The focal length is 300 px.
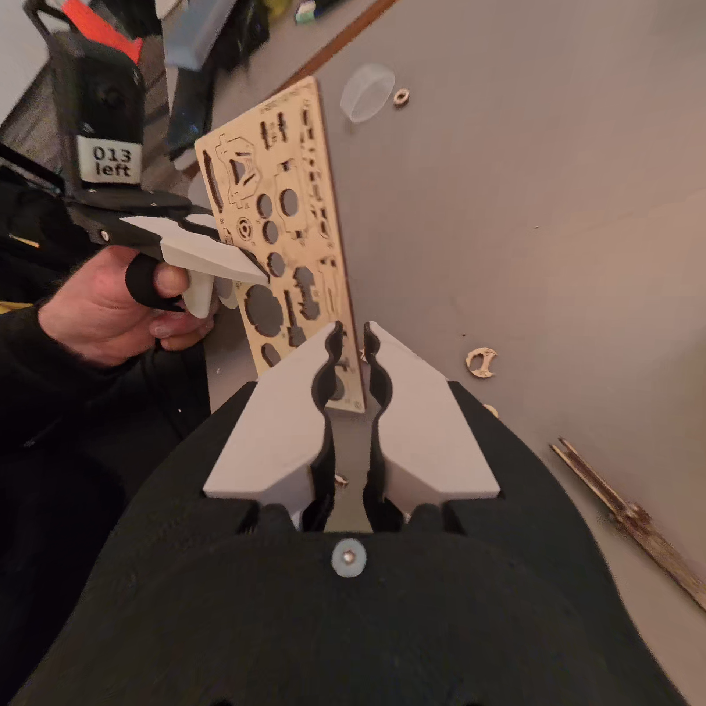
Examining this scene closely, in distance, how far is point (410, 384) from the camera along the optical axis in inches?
3.70

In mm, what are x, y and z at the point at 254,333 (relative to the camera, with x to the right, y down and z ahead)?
(-67, -13, 202)

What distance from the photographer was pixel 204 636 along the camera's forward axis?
1.62 inches

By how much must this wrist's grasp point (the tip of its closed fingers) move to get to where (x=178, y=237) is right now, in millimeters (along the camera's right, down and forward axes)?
(-105, -54, 25)

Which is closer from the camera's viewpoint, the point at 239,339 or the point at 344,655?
the point at 344,655

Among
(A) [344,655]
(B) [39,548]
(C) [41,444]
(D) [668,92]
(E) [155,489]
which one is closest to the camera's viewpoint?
(A) [344,655]

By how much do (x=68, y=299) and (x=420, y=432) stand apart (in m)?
0.274

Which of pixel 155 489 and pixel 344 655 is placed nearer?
pixel 344 655

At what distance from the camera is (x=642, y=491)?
5.39 inches

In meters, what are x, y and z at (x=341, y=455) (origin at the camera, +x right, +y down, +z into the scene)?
(-0.008, 0.071, 0.206)

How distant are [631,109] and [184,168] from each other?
42.9cm

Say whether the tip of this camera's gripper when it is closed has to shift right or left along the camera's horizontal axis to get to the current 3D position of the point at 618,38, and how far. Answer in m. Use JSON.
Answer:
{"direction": "right", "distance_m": 0.162}

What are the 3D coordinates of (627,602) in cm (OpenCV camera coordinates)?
(12.2, 11.1, 13.2)

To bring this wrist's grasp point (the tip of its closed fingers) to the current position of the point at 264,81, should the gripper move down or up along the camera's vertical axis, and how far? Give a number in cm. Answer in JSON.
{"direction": "up", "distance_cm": 29.0}

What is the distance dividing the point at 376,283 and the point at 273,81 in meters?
0.288

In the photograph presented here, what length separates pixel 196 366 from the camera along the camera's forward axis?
34.2 centimetres

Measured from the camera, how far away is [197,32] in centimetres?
33.3

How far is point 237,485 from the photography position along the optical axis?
0.211 ft

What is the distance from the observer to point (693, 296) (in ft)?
0.469

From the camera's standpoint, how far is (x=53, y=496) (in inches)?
10.63

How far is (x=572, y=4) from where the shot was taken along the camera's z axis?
0.198m

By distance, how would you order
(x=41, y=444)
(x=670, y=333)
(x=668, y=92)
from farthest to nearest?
(x=41, y=444), (x=668, y=92), (x=670, y=333)

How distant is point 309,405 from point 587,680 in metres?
0.069

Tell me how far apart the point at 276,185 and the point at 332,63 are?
0.798 feet

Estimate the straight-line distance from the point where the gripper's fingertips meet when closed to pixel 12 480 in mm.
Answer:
348

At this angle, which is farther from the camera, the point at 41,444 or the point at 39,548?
the point at 41,444

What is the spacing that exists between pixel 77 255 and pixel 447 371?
1.143 metres
